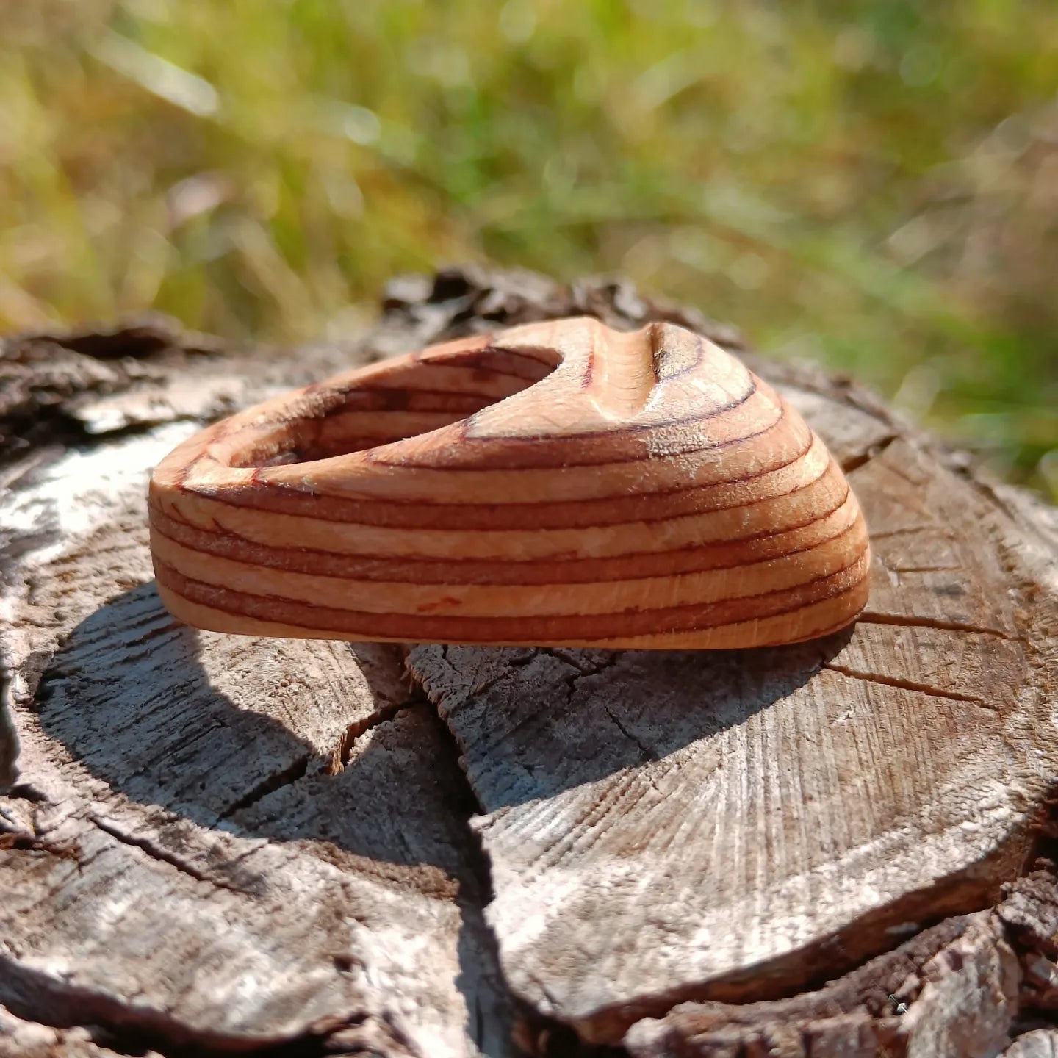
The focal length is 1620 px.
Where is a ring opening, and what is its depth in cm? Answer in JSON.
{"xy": [387, 405], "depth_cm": 10.1}
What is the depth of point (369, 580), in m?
0.09
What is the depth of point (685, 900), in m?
0.08
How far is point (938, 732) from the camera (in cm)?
8.7
